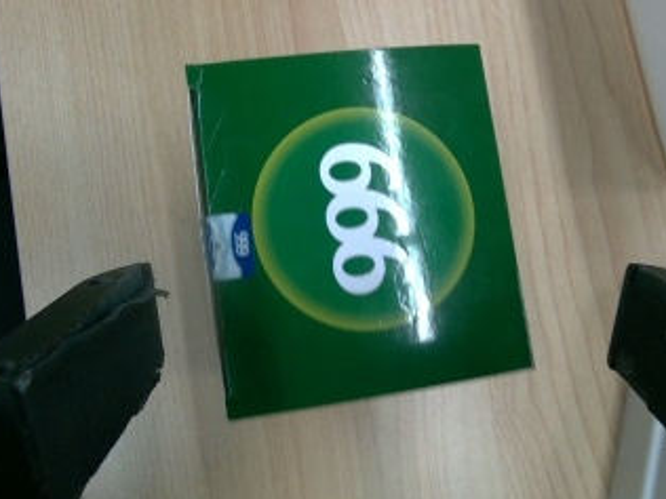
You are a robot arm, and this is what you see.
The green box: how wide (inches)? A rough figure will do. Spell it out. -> Three inches.
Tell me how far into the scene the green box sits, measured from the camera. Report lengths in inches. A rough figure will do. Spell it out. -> Four inches.
